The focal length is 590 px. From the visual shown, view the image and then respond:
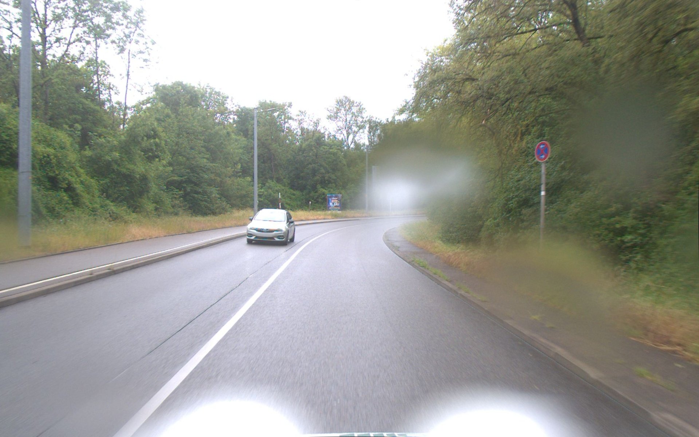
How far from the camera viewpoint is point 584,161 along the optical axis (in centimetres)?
1794

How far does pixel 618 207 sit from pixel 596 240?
0.83m

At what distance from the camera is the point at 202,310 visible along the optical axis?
9.09 m

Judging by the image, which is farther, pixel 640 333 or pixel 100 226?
pixel 100 226

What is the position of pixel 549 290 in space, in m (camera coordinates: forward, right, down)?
(10.60, 3.50, 1.30)

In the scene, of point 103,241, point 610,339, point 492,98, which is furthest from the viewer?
point 103,241

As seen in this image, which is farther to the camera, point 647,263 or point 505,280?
point 505,280

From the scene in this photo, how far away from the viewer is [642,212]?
1263 centimetres

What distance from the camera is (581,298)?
29.5 ft

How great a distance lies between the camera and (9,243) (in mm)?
15563

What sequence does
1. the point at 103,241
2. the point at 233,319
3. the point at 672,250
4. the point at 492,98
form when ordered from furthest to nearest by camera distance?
the point at 103,241 > the point at 492,98 > the point at 672,250 > the point at 233,319

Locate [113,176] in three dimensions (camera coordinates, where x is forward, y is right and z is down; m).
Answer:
(28.93, -11.90, -1.81)

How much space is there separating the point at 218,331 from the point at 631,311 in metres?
5.34

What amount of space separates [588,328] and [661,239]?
4958 mm

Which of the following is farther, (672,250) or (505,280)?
(505,280)

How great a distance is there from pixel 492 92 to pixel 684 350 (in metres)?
9.20

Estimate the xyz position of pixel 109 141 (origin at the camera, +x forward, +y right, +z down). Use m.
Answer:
(29.05, -12.16, -3.44)

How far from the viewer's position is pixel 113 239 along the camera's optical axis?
21.7 meters

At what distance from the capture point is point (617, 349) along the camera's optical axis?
6495 mm

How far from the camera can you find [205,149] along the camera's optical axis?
4294cm

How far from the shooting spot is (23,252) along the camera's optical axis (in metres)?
15.1

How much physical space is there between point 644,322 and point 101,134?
3161cm

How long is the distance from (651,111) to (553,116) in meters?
14.5
